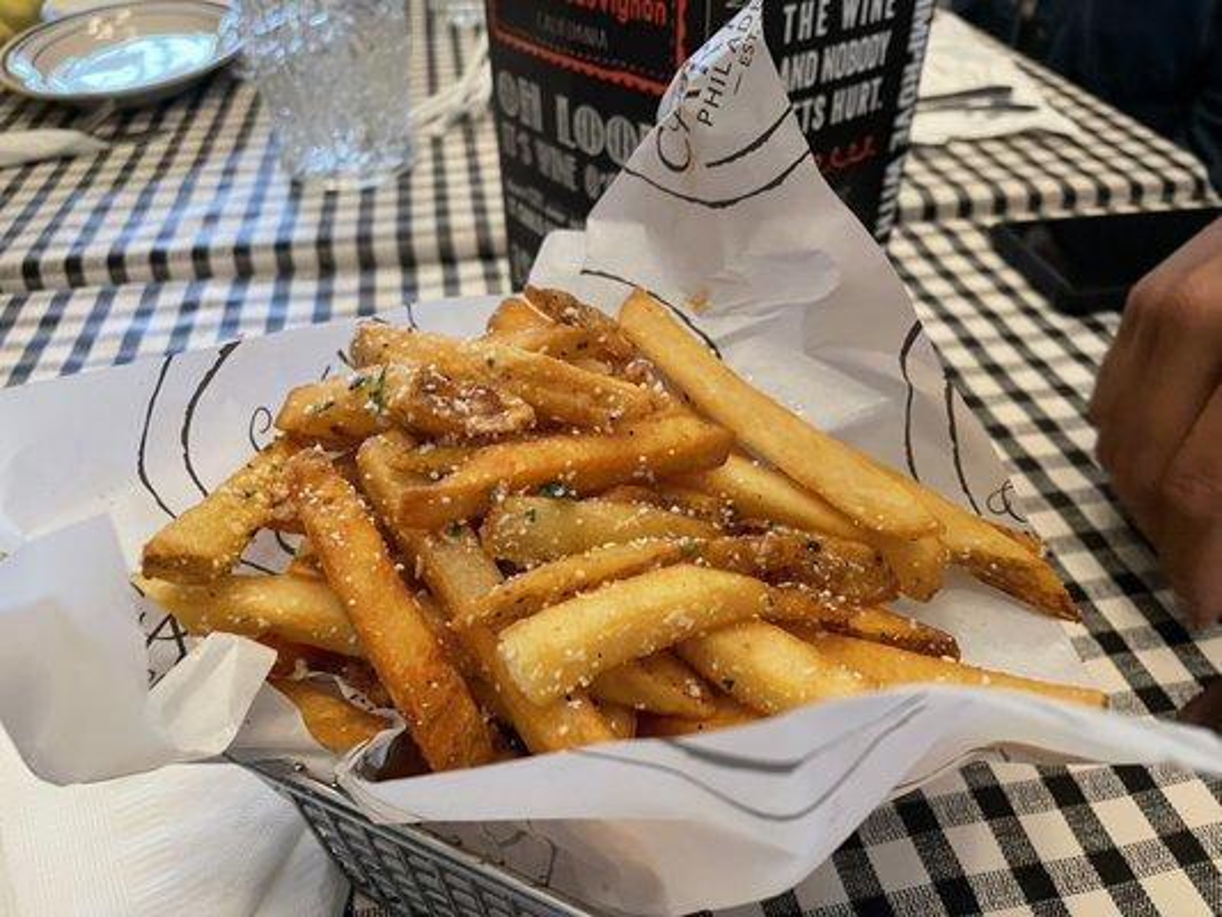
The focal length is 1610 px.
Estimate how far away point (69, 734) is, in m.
0.315
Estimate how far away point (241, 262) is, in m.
0.608
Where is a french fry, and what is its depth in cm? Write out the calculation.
Location: (734, 555)
Edge pixels: (473, 606), (876, 560)
Apparent span = √((876 − 473)² + (606 − 560)²) = 406 px
True span ≈ 8.7 cm
Depth = focal length × true span ÷ apparent span = 1610 × 8.7 ÷ 406 = 34.5 cm
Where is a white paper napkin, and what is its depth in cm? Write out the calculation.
Location: (977, 74)
Edge pixels: (925, 60), (1074, 136)
Apparent span = √((1074 − 925)² + (136 − 60)²) = 167 px
True span ≈ 7.6 cm
Depth = focal length × true span ÷ apparent span = 1610 × 7.6 ÷ 167 = 73.3 cm
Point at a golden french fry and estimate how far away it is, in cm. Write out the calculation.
Location: (565, 466)
Edge pixels: (400, 503), (725, 432)
Apparent span = √((725 − 400)² + (503 − 432)²) = 333 px
True span ≈ 7.3 cm
Depth = focal length × true span ÷ apparent span = 1610 × 7.3 ÷ 333 = 35.3 cm
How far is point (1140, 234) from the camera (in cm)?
58.2
